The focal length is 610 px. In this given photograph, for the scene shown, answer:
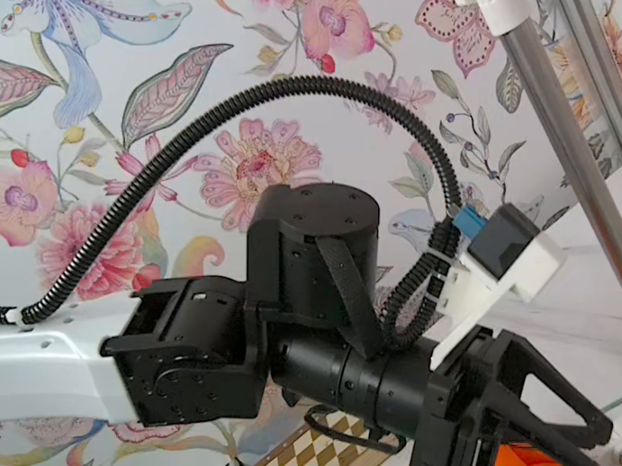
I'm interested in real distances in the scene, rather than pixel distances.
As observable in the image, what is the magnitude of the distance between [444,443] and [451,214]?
0.112 meters

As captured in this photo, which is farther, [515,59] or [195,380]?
[515,59]

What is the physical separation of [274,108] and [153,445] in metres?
0.470

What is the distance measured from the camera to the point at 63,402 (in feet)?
1.198

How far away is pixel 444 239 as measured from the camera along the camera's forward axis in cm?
31.9

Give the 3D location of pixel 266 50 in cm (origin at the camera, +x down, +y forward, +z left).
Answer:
(-20.5, 77.9, 4.4)

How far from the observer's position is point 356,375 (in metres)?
0.331

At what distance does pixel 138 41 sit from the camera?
0.760 meters

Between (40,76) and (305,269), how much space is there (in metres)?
0.555

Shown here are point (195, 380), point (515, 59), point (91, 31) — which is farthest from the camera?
point (91, 31)

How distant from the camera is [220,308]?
0.358 metres

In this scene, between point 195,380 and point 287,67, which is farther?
point 287,67

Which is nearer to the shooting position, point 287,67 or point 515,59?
point 515,59

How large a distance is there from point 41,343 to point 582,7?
73.9 centimetres

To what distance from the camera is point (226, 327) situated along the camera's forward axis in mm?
350

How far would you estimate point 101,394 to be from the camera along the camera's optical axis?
14.02 inches

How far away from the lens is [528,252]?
29.2 cm

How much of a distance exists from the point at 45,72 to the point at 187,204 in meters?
0.195

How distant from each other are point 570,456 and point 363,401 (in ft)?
0.372

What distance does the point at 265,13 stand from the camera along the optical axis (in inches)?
30.17

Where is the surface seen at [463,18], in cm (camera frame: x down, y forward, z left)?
(-26.7, 79.5, -20.6)

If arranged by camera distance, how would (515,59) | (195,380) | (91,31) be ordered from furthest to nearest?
1. (91,31)
2. (515,59)
3. (195,380)

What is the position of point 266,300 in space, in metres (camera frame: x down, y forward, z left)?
(0.033, 0.332, 0.020)
